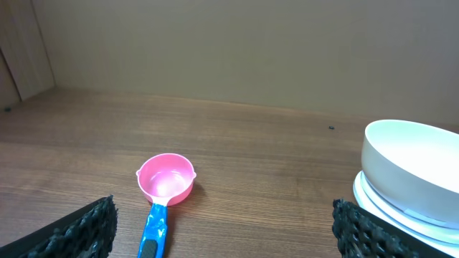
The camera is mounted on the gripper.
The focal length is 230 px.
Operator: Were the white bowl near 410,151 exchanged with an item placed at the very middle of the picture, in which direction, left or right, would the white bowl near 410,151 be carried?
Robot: Left.
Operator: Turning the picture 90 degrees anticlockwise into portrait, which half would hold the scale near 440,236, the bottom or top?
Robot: Top.
